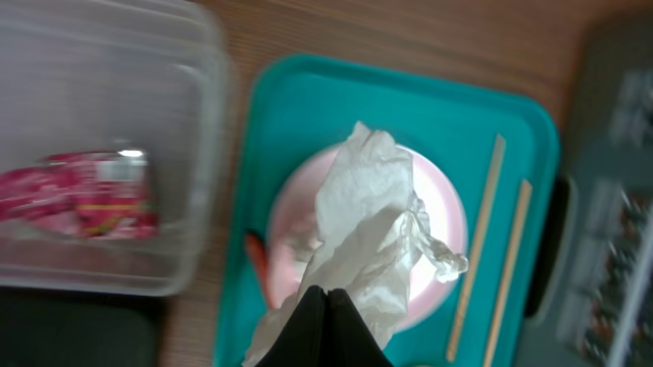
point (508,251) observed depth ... 0.348 meters
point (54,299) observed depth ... 0.293 meters
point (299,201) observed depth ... 0.308 meters
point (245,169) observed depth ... 0.301 meters
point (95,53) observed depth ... 0.285 meters
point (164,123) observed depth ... 0.298 meters
